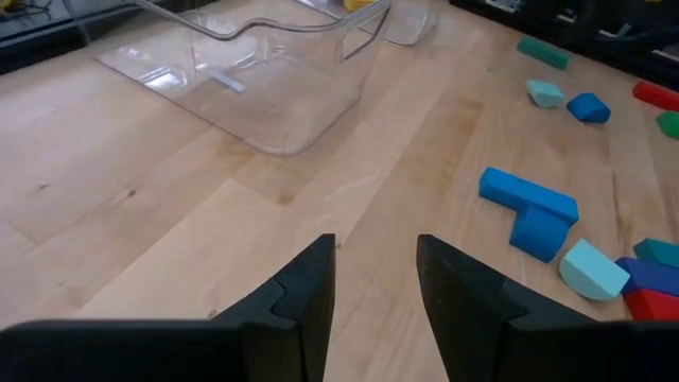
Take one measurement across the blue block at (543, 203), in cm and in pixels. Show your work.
Actual size ≈ 7.8 cm
Edge pixels: (480, 179), (578, 217)
Size in pixels = √((578 - 480)² + (217 - 179)²) = 105 px
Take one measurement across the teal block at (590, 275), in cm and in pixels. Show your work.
Actual size ≈ 3.2 cm
Edge pixels: (578, 293), (605, 256)
Size in pixels = √((605 - 578)² + (293 - 256)²) = 46 px
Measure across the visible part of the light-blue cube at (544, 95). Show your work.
Actual size ≈ 4.0 cm
Edge pixels: (529, 92), (563, 99)
Size in pixels = √((563 - 529)² + (99 - 92)²) = 35 px
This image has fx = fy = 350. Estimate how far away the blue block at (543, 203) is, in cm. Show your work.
Distance from the camera = focal length × actual size / size in pixels = 350 × 7.8 / 105 = 26.0 cm
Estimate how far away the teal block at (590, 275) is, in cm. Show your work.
Distance from the camera = focal length × actual size / size in pixels = 350 × 3.2 / 46 = 24.3 cm
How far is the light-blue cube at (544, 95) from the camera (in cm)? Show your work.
Distance from the camera = focal length × actual size / size in pixels = 350 × 4.0 / 35 = 40.0 cm
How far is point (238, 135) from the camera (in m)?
0.273
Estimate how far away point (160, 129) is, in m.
0.262
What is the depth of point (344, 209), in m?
0.245
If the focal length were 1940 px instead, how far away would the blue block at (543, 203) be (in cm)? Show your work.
Distance from the camera = focal length × actual size / size in pixels = 1940 × 7.8 / 105 = 144.1 cm
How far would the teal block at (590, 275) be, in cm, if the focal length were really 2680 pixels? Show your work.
Distance from the camera = focal length × actual size / size in pixels = 2680 × 3.2 / 46 = 186.4 cm
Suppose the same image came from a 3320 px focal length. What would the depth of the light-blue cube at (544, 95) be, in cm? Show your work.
Distance from the camera = focal length × actual size / size in pixels = 3320 × 4.0 / 35 = 379.4 cm
